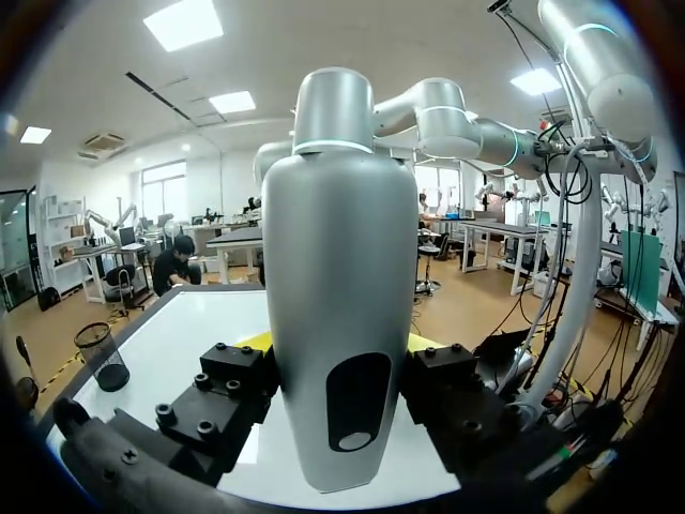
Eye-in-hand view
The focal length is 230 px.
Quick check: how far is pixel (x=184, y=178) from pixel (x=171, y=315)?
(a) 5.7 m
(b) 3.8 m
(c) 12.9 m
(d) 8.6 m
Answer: a
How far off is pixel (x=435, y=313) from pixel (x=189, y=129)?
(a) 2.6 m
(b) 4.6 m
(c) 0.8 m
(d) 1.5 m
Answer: b
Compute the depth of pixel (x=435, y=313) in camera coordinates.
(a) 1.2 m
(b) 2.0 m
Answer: b
